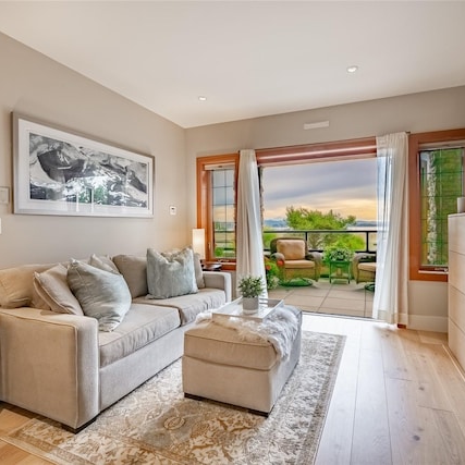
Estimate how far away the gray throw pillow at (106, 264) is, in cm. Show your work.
Endpoints: (88, 261), (119, 271)
Physical size ≈ 28.6 cm
Apparent size = √((119 - 88)² + (271 - 261)²) = 33 px
Focal length ≈ 290 px
Distance = focal length · physical size / apparent size = 290 · 28.6 / 33 = 251.3 cm
